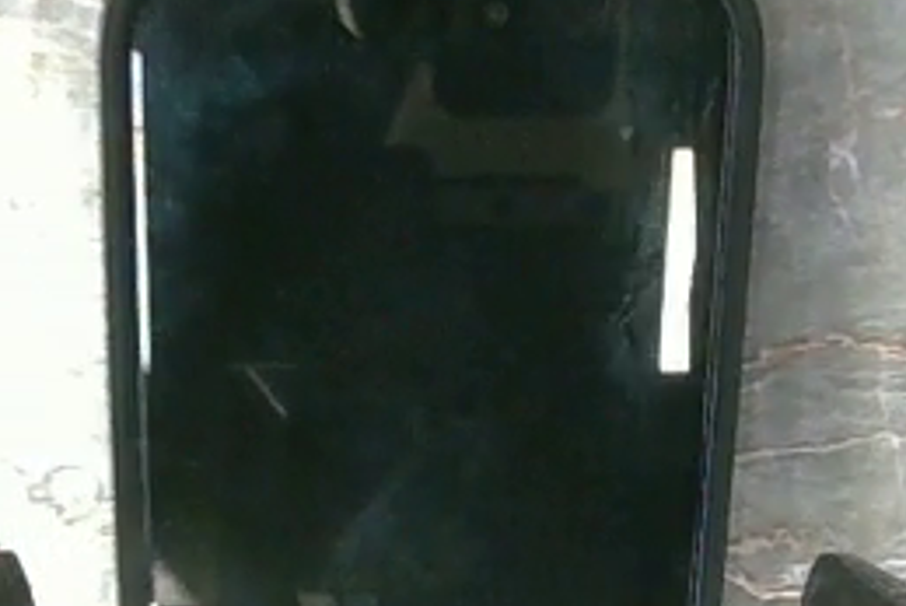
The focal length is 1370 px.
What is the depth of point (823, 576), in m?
0.143
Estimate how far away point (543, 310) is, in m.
0.161
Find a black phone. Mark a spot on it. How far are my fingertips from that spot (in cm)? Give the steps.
Where the fingertips would meet: pixel (413, 587), depth ≈ 14.9 cm
Black phone: pixel (432, 478), depth ≈ 16.7 cm
Forward = object depth − fingertip depth = 16.7 − 14.9 = 1.8 cm
Right of the fingertips ≈ 0.2 cm
Down from the fingertips ≈ -1.1 cm
Distance = √(forward² + right² + down²) = √(1.8² + 0.2² + (-1.1)²) = 2.1 cm
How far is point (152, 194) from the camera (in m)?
0.159
